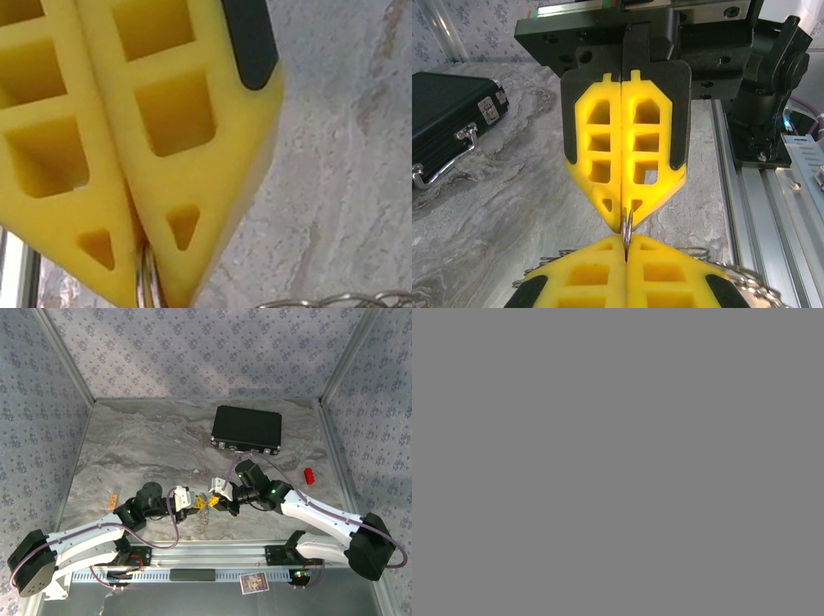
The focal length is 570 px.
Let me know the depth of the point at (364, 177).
approx. 0.281 metres
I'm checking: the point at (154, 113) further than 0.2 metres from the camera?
no
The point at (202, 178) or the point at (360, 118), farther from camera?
the point at (360, 118)
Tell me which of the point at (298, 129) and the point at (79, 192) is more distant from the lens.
the point at (298, 129)
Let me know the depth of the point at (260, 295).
approx. 0.251 metres
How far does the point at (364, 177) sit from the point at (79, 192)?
approx. 0.222 metres
